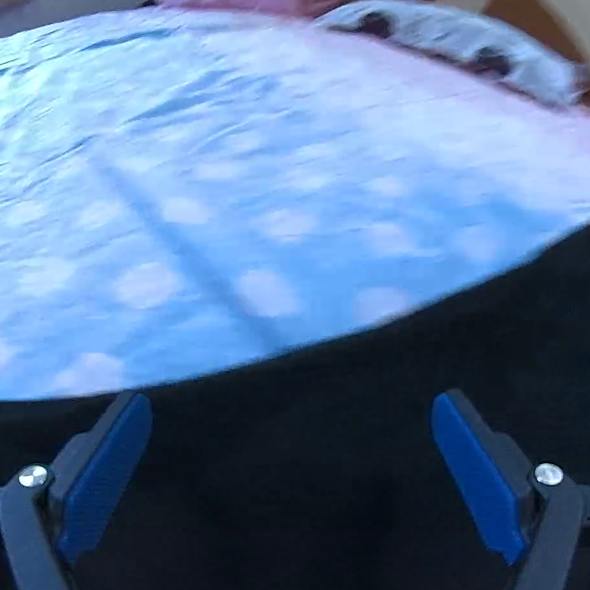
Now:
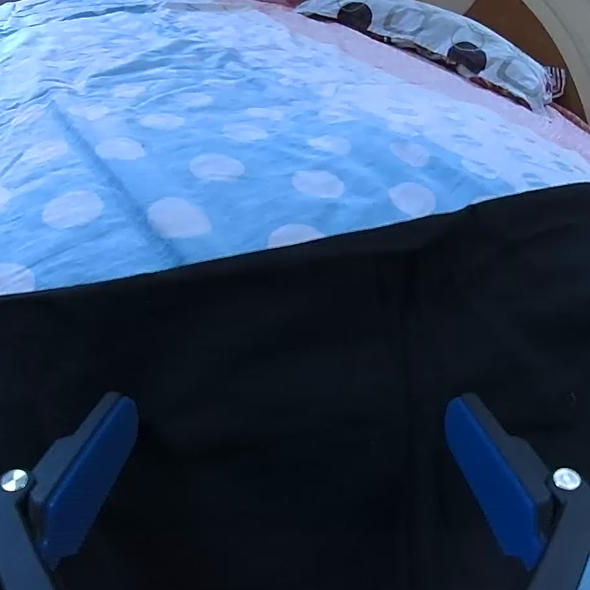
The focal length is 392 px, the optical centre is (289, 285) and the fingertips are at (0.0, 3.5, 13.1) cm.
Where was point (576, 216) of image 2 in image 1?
out of view
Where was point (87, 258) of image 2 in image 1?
[176, 344]
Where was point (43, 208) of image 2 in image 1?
[115, 286]
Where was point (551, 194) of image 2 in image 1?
out of view
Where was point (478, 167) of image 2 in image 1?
[531, 199]
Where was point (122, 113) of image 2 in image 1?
[173, 164]
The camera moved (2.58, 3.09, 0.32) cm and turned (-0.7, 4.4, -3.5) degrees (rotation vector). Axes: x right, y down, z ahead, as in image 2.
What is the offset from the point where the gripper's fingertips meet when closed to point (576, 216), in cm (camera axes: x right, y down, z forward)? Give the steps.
Same point in image 1: out of view, so can't triangulate
Estimated depth ≈ 22.4 cm
Right of the camera ≈ 20.8 cm
Down from the camera ≈ -4.9 cm
Offset = (right, down, depth) - fingertips = (20.8, -4.9, 22.4) - (0.0, 3.5, 13.1) = (20.8, -8.4, 9.3) cm
Is that point where the fingertips would close? no
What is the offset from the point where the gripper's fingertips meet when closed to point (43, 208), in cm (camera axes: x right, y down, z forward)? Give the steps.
Same point in image 1: (115, 286)
Lens distortion: too large to triangulate
Estimated depth ≈ 16.6 cm
Right of the camera ≈ -12.3 cm
Down from the camera ≈ -3.8 cm
Offset = (right, down, depth) - fingertips = (-12.3, -3.8, 16.6) - (0.0, 3.5, 13.1) = (-12.3, -7.3, 3.5) cm
Is that point where the fingertips would close? no
